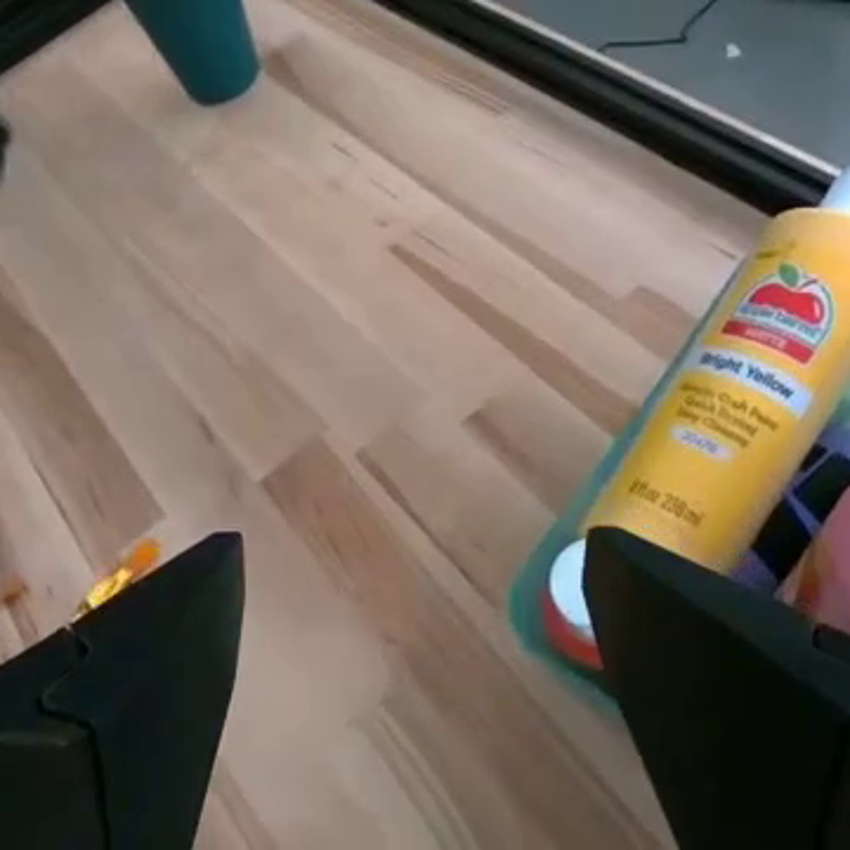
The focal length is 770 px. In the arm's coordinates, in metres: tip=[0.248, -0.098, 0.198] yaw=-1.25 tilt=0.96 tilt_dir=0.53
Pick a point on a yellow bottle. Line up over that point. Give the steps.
Yellow bottle: pixel (754, 390)
Going straight down, the gripper lands at: (550, 770)
Offset right in the image ≈ 0.082 m
Offset up in the image ≈ 0.095 m
Image right, in the arm's axes = (cos(yaw), sin(yaw)) = (cos(-1.25), sin(-1.25)) = (0.315, -0.949)
Image up, in the arm's axes = (-sin(yaw), cos(yaw)) = (0.949, 0.315)
Move = offset right × image right + offset up × image up = 0.082 × (0.315, -0.949) + 0.095 × (0.949, 0.315) = (0.116, -0.048) m
Target = tip + move = (0.248, -0.098) + (0.116, -0.048) = (0.364, -0.146) m
Distance to move = √(0.116² + (-0.048)²) = 0.126 m
Lined up before moving (within 0.02 m)? 0.126 ≥ 0.02, so no
